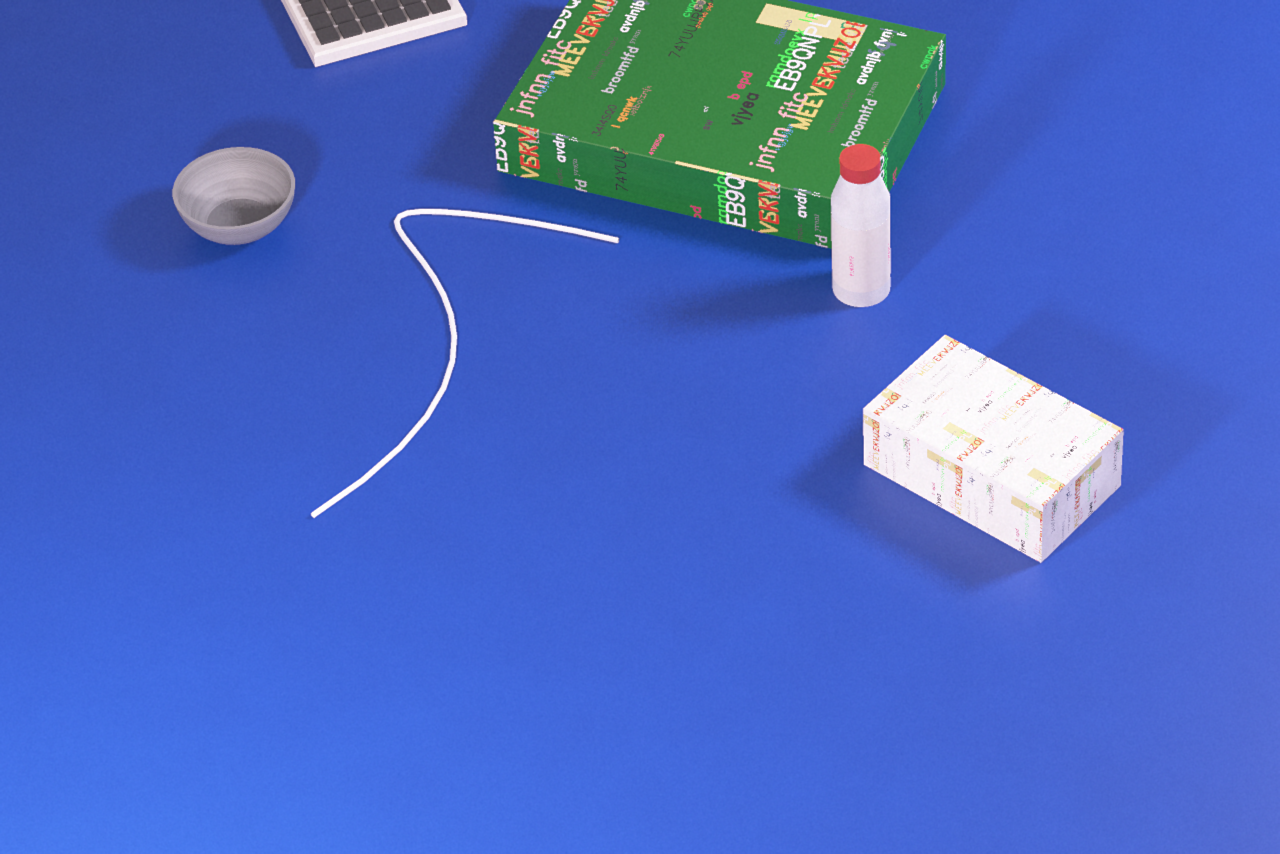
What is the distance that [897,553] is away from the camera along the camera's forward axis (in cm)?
301.9

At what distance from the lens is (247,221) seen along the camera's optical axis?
10.804 ft

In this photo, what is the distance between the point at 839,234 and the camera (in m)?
3.157

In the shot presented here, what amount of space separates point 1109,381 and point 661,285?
1.153ft

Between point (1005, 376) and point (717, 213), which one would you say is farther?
point (717, 213)

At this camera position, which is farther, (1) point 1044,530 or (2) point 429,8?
(2) point 429,8

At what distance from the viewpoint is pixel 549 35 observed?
3359 mm

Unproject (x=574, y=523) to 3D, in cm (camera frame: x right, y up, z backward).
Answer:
(-4.7, -6.9, -305.4)

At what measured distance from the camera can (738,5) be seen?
11.072 ft

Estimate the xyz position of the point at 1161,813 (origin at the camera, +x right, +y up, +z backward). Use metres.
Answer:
(0.349, -0.259, -2.841)

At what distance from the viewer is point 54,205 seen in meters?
3.322

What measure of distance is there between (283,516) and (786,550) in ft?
1.202

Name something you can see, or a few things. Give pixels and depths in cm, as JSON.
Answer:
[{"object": "bottle", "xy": [860, 229], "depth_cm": 314.4}]

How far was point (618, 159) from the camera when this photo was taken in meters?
3.266

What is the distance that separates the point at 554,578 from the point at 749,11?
0.581 metres

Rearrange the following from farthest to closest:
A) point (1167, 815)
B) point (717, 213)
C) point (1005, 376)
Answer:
point (717, 213)
point (1005, 376)
point (1167, 815)

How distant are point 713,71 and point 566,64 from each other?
4.58 inches

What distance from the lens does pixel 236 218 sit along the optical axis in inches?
129.77
